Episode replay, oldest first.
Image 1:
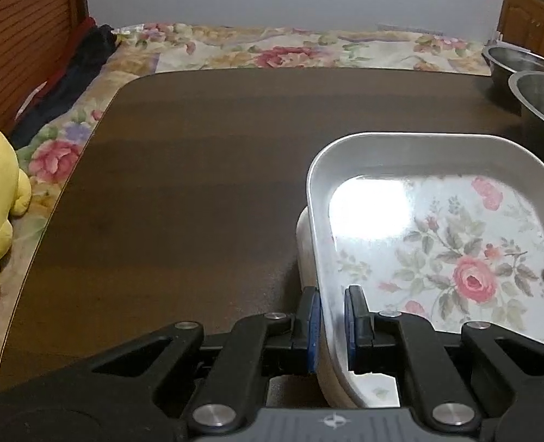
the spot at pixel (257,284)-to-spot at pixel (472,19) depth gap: 1.719 metres
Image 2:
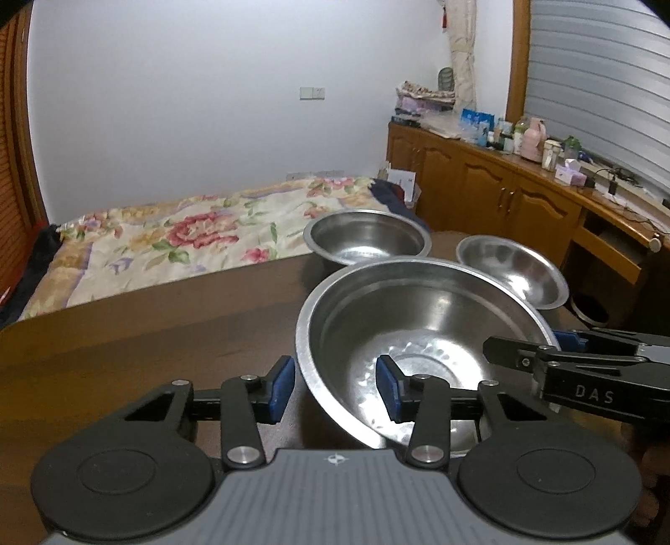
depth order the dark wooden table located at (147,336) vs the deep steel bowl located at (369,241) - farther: the deep steel bowl
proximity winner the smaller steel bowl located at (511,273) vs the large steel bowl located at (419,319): the large steel bowl
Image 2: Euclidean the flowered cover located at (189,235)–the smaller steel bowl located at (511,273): 0.945 metres
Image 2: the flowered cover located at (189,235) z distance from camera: 0.941 metres
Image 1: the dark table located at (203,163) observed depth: 0.303 metres
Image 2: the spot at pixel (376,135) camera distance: 2.028 metres
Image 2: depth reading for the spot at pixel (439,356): 0.224 metres
